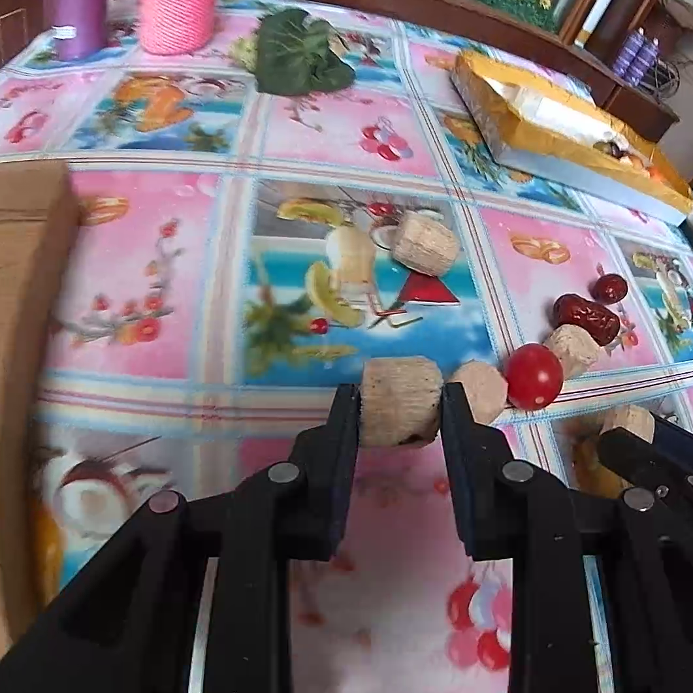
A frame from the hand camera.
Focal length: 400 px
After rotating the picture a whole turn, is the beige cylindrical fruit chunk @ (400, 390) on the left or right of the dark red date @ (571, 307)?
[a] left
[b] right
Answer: a
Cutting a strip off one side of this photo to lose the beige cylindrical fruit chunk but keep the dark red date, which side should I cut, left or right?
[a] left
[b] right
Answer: a
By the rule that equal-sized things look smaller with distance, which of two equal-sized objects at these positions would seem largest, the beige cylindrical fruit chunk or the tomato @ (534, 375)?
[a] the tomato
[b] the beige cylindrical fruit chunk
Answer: b
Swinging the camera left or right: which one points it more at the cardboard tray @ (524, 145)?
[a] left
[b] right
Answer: b
